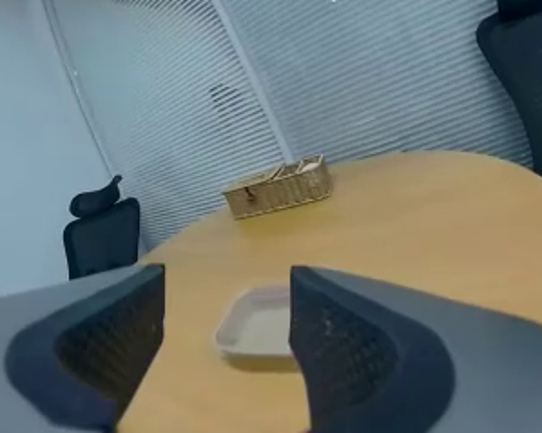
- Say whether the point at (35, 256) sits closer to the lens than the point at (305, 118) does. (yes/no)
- No
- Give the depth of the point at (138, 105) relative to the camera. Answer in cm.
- 118.6 cm
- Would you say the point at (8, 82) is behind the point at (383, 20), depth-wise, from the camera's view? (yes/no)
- Yes
